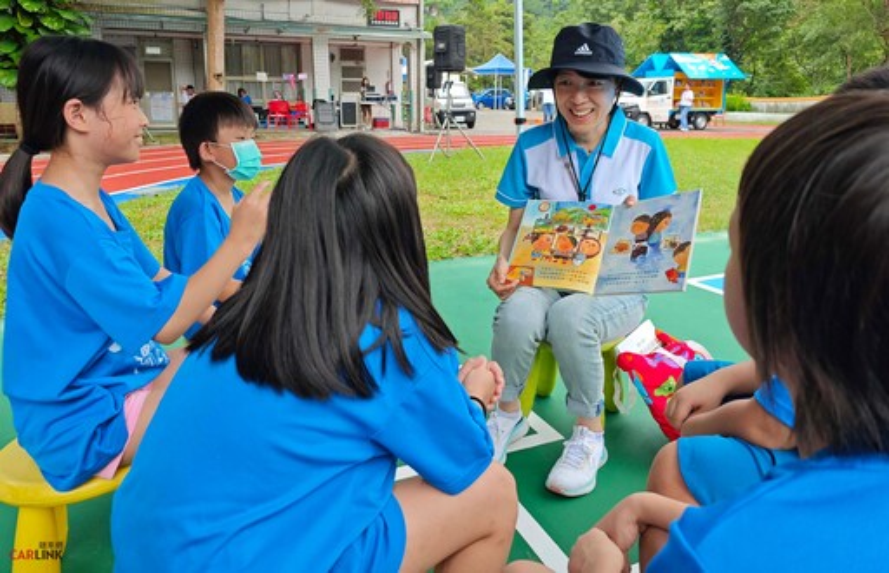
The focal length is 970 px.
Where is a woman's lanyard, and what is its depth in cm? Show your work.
Pixel: (594, 164)
Edges: (579, 200), (610, 115)
Span in the image = sqrt((610 - 579)^2 + (200 - 115)^2) = 90 px
Actual span: about 24.1 cm
Depth = focal length * actual span / span in the image = 970 * 24.1 / 90 = 259.7 cm
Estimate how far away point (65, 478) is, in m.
1.886
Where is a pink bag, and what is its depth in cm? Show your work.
Pixel: (658, 370)
Edges: (650, 322), (671, 440)
Span in the image = sqrt((671 - 650)^2 + (440 - 322)^2) = 120 px
Actual span: about 30.3 cm
Depth = focal length * actual span / span in the image = 970 * 30.3 / 120 = 244.9 cm
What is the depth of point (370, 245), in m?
1.635
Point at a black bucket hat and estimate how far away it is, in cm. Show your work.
Pixel: (587, 56)
Edges: (553, 56), (622, 58)
Span in the image = sqrt((622 - 553)^2 + (58 - 56)^2) = 69 px
Actual span: about 17.7 cm
Depth = focal length * actual span / span in the image = 970 * 17.7 / 69 = 248.8 cm
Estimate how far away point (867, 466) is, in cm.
125.9
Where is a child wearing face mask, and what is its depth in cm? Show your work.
Pixel: (210, 184)
Edges: (188, 337), (224, 92)
Span in the image = sqrt((224 - 188)^2 + (337 - 92)^2) = 248 px
Actual span: about 66.7 cm
Depth = focal length * actual span / span in the image = 970 * 66.7 / 248 = 260.9 cm
